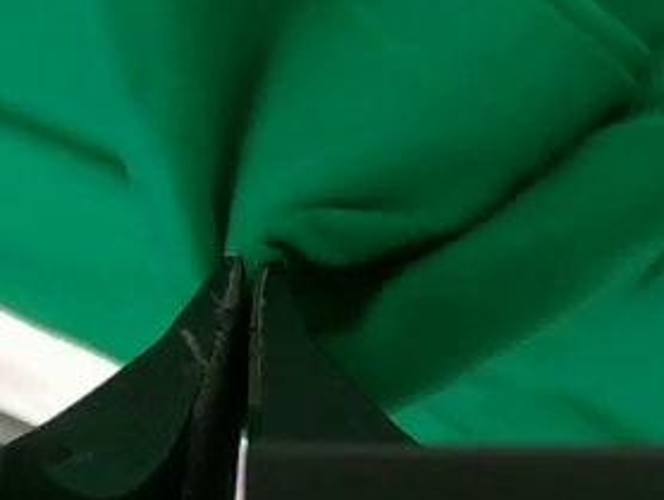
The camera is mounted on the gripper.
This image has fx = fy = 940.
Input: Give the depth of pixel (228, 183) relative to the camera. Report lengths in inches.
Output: 8.8 inches
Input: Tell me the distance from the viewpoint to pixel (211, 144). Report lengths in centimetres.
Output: 21.5 centimetres
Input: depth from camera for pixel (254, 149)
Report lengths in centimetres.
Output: 21.4 centimetres
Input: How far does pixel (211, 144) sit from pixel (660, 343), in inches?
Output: 4.8 inches
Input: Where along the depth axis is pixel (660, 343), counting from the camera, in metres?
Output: 0.241 metres
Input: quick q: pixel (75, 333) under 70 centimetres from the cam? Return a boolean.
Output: true
